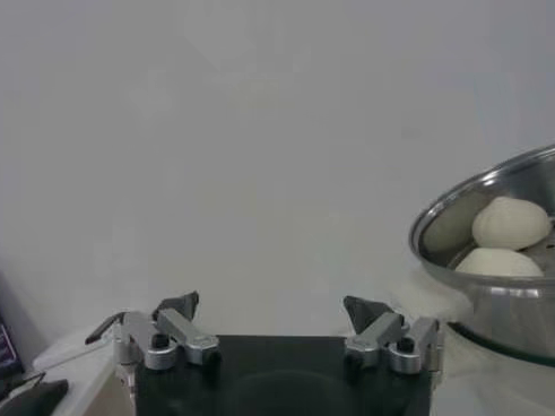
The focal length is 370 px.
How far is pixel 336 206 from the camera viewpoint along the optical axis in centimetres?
65.8

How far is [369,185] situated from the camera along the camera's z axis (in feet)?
2.126

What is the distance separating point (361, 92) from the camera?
0.615 m

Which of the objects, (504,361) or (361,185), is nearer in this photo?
(504,361)

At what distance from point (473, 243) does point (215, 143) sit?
0.421 metres

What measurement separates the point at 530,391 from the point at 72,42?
770mm

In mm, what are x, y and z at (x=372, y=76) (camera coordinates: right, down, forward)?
(152, -212, 608)

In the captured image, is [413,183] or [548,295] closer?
[548,295]

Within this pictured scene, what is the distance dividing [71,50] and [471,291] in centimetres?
68.8

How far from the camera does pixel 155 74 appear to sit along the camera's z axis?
623 mm

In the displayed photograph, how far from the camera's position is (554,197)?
1.478 feet

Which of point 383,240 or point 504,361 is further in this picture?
point 383,240

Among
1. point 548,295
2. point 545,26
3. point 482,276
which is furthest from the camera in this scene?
point 545,26

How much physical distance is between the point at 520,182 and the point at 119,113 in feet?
2.014

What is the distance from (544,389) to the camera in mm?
302

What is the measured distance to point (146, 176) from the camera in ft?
2.164

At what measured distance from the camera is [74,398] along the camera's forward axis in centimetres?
48.6

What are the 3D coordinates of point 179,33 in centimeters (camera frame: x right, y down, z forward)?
(-16.4, -28.9, 60.7)

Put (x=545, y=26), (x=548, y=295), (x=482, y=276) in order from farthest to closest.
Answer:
(x=545, y=26), (x=482, y=276), (x=548, y=295)

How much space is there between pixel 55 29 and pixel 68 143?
191 mm

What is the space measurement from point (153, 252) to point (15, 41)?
1.443 feet

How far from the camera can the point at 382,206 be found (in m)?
0.655

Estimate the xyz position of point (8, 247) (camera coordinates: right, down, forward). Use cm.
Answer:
(-52.5, 7.6, 69.2)
